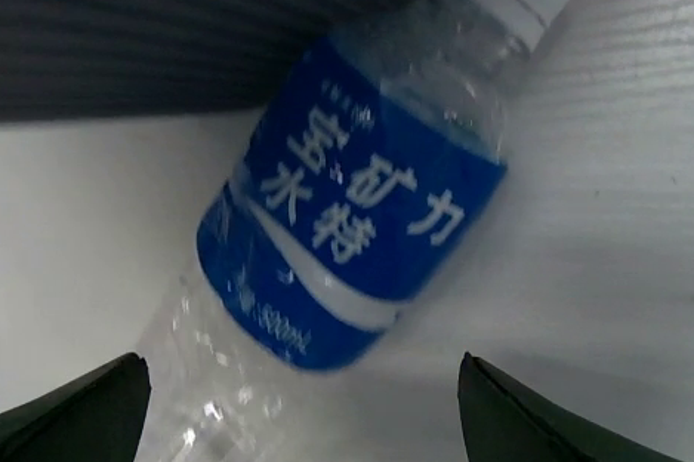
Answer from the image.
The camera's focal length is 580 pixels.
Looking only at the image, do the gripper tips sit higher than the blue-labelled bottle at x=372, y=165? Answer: no
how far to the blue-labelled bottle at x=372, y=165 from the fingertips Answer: 2.2 inches
